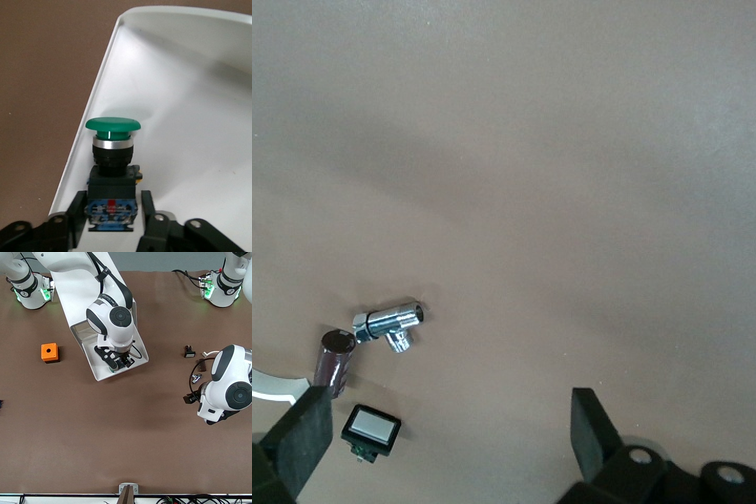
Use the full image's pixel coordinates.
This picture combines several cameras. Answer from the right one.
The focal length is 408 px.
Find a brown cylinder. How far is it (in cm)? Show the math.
Location: (335, 357)
Edges: (317, 358), (347, 367)
Span in pixels = sqrt((347 - 317)^2 + (367 - 358)^2) = 31 px
Actual span ≈ 2.7 cm
Depth = focal length * actual span / span in pixels = 408 * 2.7 / 31 = 35.5 cm
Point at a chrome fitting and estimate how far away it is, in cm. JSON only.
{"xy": [390, 322], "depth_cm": 33.5}
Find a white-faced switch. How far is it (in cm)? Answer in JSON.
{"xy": [371, 430], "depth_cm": 39.0}
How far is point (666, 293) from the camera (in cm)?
30.6
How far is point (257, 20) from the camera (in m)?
0.269
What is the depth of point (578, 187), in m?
0.283
